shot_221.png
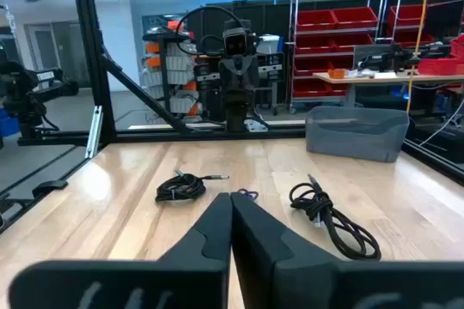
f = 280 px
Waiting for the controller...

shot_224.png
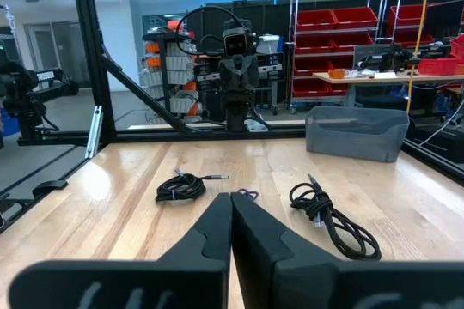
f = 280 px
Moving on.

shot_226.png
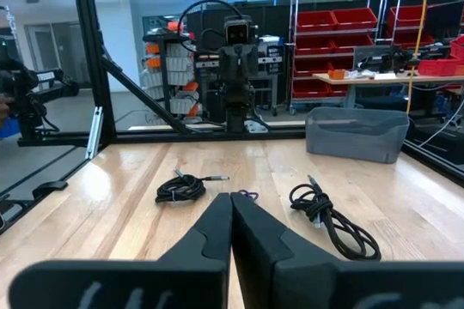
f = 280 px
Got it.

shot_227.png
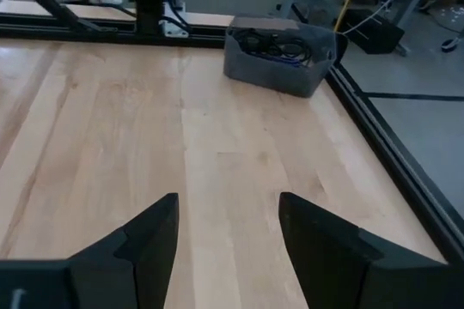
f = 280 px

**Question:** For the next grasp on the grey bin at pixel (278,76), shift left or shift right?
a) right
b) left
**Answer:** a

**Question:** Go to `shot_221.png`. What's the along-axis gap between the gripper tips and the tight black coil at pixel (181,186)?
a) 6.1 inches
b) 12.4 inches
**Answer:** b

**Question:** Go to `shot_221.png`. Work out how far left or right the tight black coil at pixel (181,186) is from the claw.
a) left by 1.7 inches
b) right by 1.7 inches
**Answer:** a

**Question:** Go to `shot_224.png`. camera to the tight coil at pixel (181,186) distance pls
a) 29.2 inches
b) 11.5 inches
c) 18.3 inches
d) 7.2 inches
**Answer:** c

